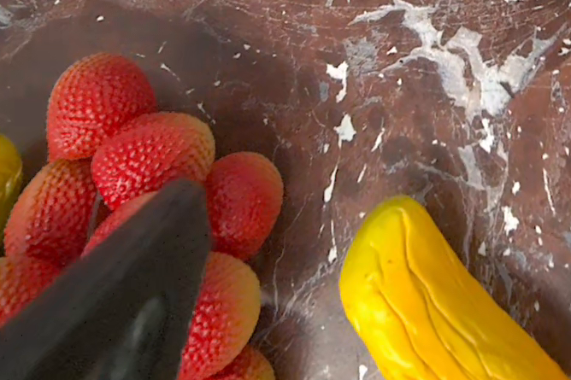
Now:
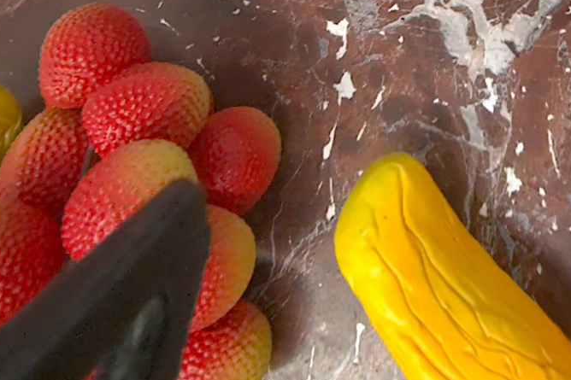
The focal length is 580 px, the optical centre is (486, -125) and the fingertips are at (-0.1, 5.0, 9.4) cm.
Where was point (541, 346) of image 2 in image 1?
out of view
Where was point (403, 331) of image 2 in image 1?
[408, 373]
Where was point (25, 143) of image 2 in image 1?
[33, 195]
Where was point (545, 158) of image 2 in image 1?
[541, 196]
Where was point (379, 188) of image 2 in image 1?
[382, 232]
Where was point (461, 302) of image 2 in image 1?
[464, 343]
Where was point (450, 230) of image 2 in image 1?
[451, 271]
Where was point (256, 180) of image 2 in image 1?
[260, 225]
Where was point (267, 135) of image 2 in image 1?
[270, 180]
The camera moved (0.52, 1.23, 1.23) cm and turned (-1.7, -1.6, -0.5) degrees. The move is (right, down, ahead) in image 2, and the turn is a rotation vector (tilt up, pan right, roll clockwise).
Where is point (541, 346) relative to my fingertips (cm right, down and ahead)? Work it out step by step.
Match in image 1: out of view, so can't triangulate
Estimated depth ≈ 19.1 cm
Right of the camera ≈ 1.8 cm
Down from the camera ≈ 14.6 cm
Offset = (right, down, depth) − fingertips = (1.8, 14.6, 19.1) − (-0.1, 5.0, 9.4) = (1.9, 9.6, 9.7) cm
Between the fingers? no
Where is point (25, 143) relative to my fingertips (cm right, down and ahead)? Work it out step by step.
Match in image 1: (33, 195)
Lens distortion: small
Corrected for the turn = (33, 195) rotated by (1.7, 1.6, 0.5) degrees = (63, 163)
Parallax in x = 63 − 25 = 38 px
Pixels from centre = 63 − 486 = -423 px
Depth = (focal length × move right − pixels from centre × move ahead) / parallax = (580 × 0.52 − (-423) × 1.23) / 38 = (301.6 − (-520.29)) / 38 = 821.89 / 38 = 21.6 cm
Right of the camera ≈ -17.2 cm
Down from the camera ≈ 9.3 cm
Offset = (right, down, depth) − fingertips = (-17.2, 9.3, 21.6) − (-0.1, 5.0, 9.4) = (-17.1, 4.3, 12.2) cm
Between the fingers? no
